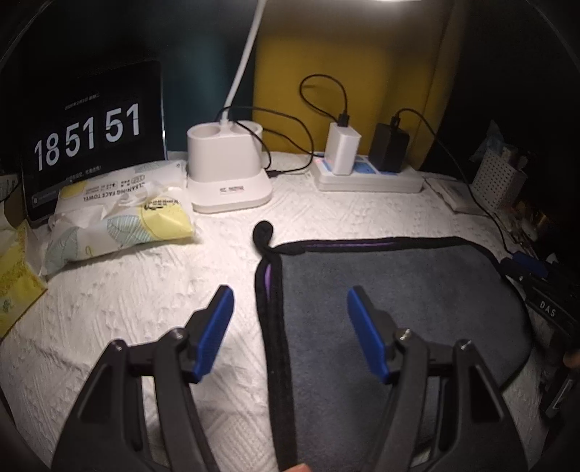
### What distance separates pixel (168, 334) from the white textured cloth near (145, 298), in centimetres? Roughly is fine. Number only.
11

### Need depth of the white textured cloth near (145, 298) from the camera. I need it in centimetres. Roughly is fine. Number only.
15

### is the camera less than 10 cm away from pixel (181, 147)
No.

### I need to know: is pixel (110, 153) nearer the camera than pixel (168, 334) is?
No.

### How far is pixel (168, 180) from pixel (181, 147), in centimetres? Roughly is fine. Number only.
11

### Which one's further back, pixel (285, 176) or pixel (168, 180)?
pixel (285, 176)

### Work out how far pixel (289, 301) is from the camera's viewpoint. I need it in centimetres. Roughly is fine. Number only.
16

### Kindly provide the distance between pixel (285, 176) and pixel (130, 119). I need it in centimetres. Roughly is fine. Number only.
23

